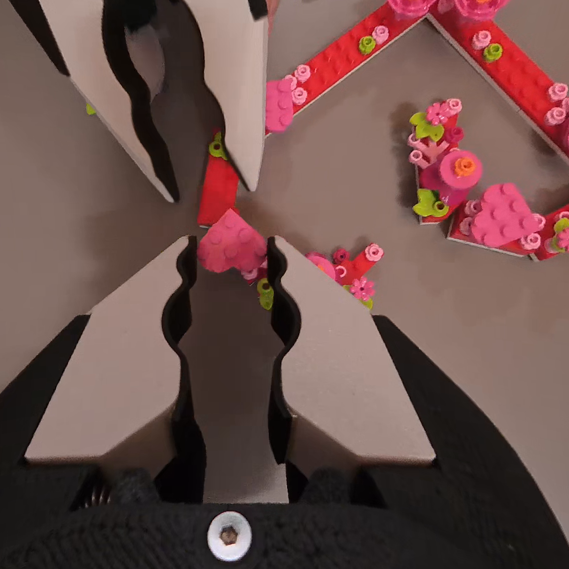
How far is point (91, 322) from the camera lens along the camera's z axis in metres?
0.087

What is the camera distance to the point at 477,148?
0.192 meters

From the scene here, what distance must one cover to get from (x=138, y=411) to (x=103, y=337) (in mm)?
24

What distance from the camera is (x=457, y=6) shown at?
17.2 centimetres

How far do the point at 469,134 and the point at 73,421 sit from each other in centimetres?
20.3

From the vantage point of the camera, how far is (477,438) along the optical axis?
72 millimetres

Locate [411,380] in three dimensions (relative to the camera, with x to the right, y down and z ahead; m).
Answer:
(0.025, 0.019, 0.082)

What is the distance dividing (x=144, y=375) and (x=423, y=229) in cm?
15.2

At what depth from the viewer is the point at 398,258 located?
186 millimetres

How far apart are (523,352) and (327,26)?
7.19 inches

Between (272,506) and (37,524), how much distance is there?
3.4cm

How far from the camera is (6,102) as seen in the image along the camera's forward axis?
0.189 metres

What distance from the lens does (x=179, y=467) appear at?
174mm

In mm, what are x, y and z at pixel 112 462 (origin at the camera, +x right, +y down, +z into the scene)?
(-29, 30, 61)

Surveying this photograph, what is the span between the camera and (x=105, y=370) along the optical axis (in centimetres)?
7.6

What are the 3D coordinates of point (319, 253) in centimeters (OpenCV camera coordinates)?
(1.4, -1.4, 16.8)

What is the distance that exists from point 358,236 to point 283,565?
15.4 centimetres

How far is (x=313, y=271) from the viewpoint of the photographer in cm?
11.4
